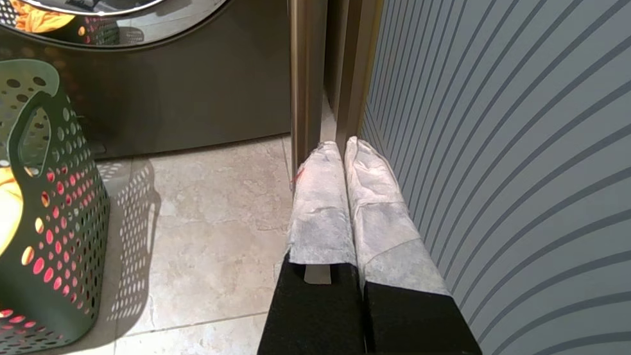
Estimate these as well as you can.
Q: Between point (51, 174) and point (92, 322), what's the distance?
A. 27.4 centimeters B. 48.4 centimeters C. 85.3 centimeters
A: A
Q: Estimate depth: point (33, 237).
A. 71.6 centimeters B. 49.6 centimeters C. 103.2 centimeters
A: B
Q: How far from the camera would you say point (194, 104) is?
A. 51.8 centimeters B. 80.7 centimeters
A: B
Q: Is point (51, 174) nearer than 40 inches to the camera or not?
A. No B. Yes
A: B
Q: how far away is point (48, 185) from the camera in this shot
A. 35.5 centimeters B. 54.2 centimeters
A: B
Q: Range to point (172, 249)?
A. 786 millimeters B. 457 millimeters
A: A
